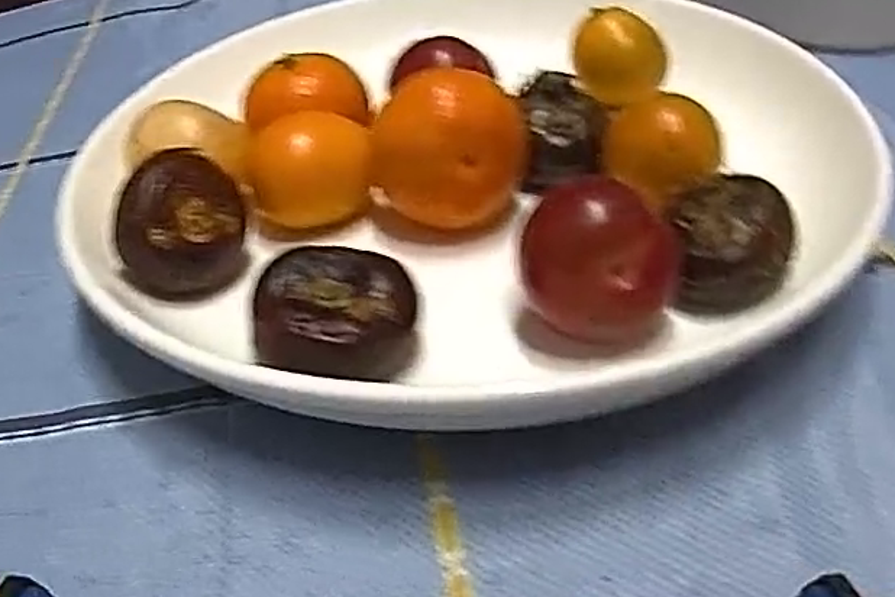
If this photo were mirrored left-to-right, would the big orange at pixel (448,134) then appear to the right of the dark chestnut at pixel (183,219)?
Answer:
No
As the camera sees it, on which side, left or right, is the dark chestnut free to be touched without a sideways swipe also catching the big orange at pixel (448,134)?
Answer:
Left
